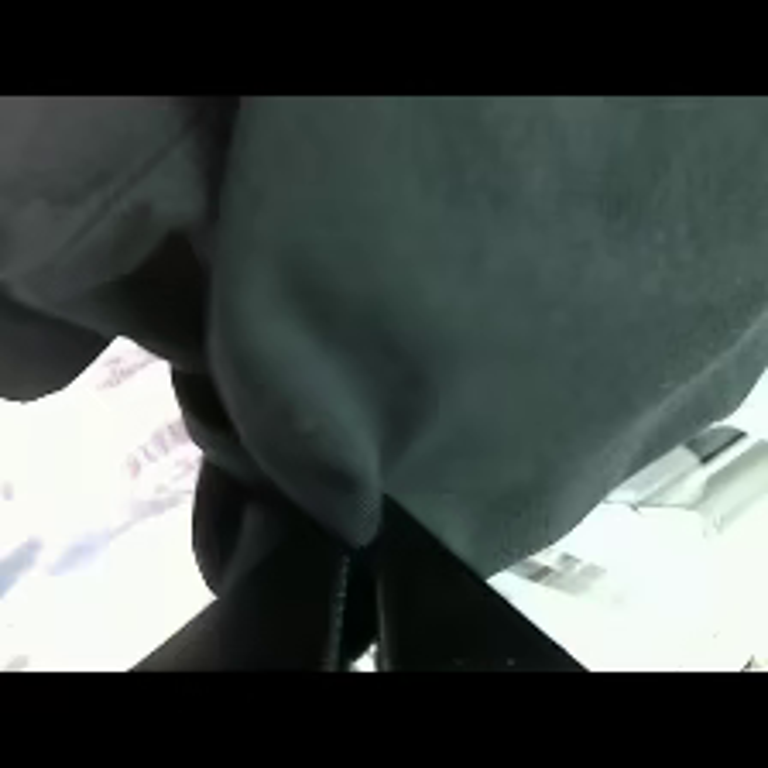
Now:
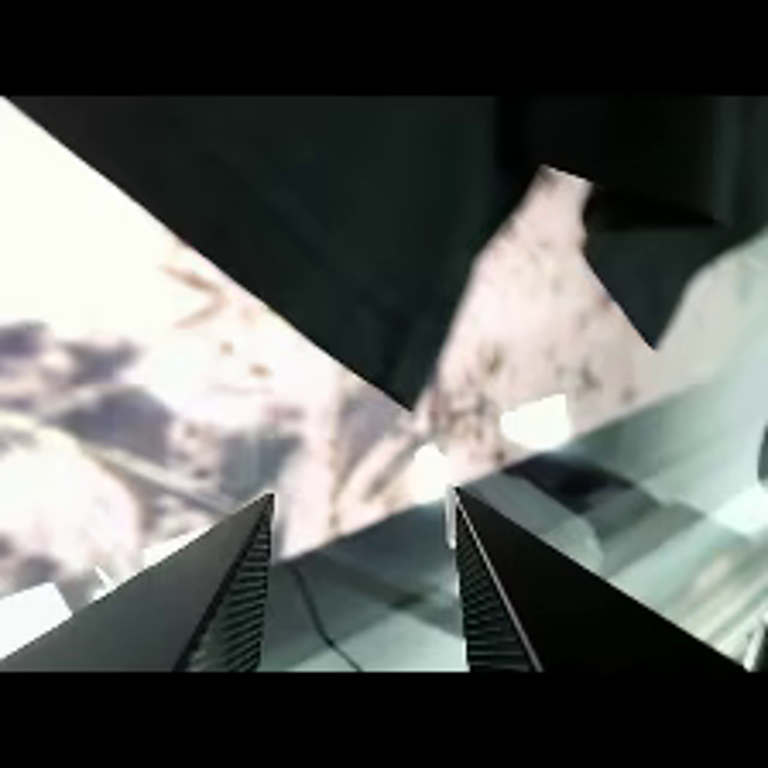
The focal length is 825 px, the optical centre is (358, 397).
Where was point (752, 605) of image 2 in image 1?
out of view
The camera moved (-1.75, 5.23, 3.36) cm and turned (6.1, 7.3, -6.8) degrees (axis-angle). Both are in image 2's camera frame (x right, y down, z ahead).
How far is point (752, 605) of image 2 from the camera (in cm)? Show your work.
In image 1: out of view, so can't triangulate
Depth ≈ 53.0 cm
